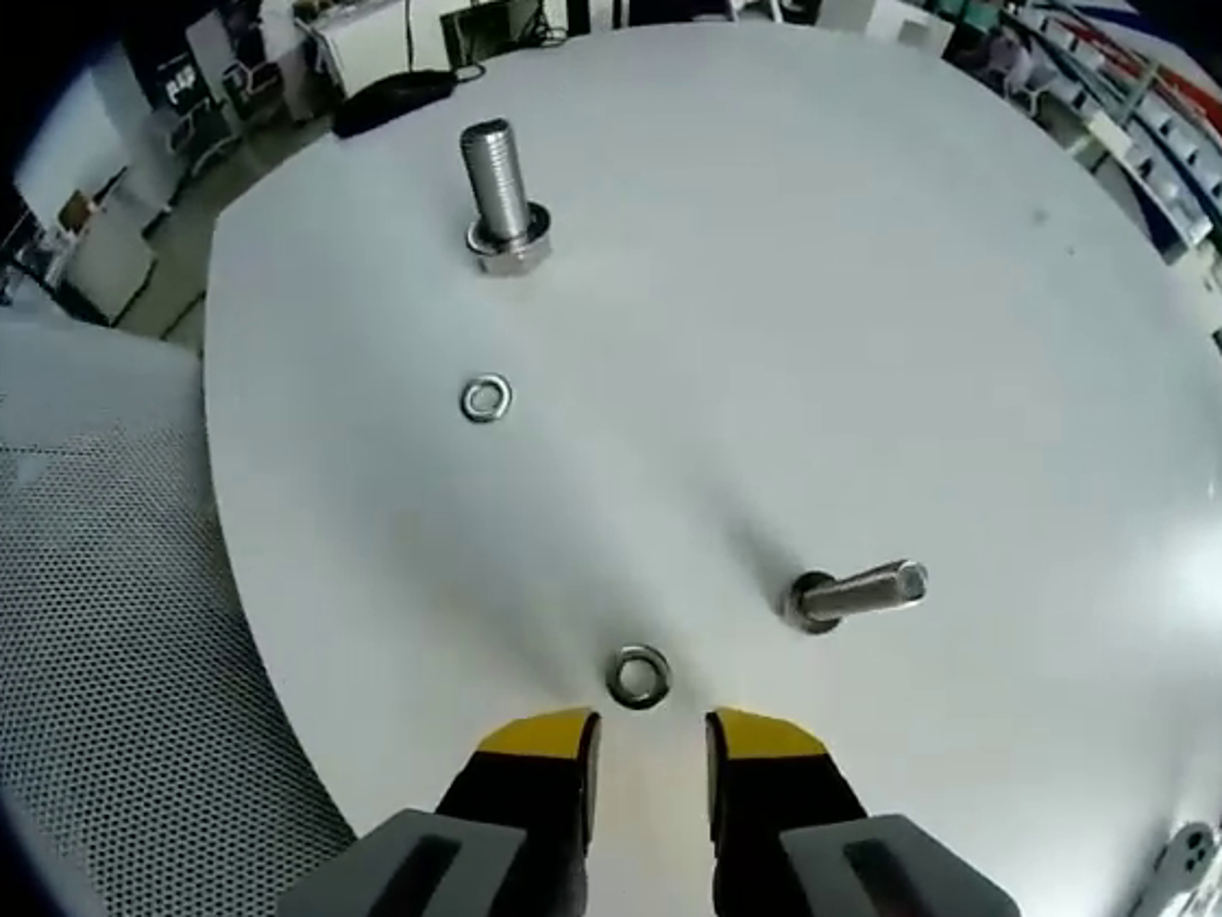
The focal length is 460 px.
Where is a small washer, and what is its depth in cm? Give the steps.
Location: (643, 656)
Opposite edges: (606, 677), (669, 677)
Span in the image = 669 − 606 = 63 px
Real span ≈ 1.8 cm
Distance = focal length × real span / span in the image = 460 × 1.8 / 63 = 13.1 cm
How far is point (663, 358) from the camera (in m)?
0.157
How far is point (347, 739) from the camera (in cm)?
12.0
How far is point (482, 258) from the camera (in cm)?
16.0
